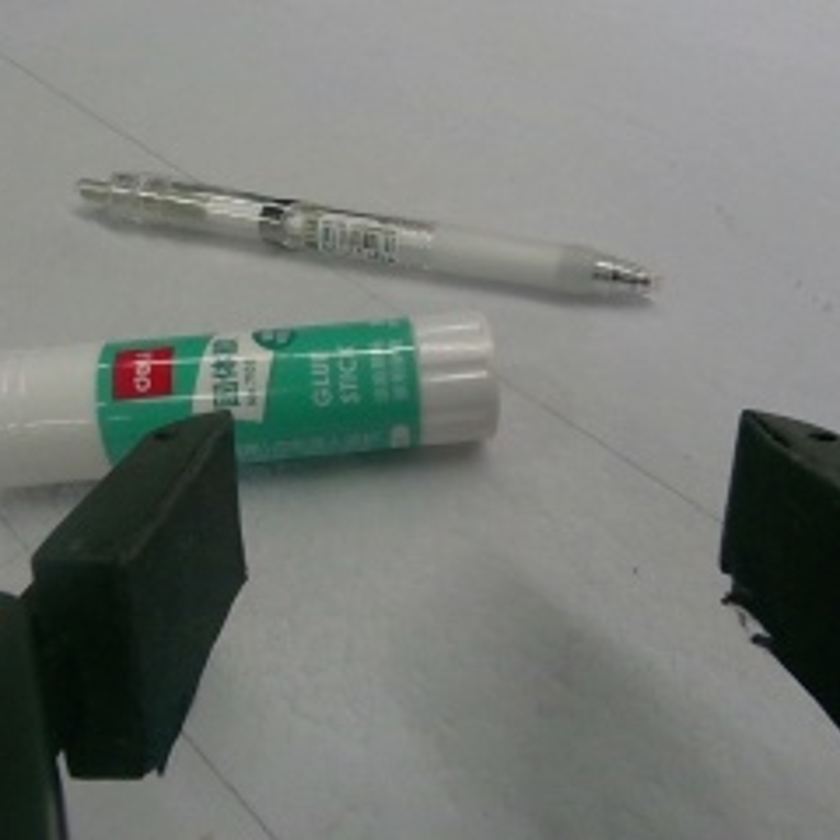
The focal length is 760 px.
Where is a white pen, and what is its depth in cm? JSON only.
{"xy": [446, 250], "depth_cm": 18.4}
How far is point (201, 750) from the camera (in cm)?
11.8
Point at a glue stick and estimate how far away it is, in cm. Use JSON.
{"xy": [330, 390], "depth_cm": 13.6}
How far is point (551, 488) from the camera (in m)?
0.15
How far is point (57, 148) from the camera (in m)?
0.22
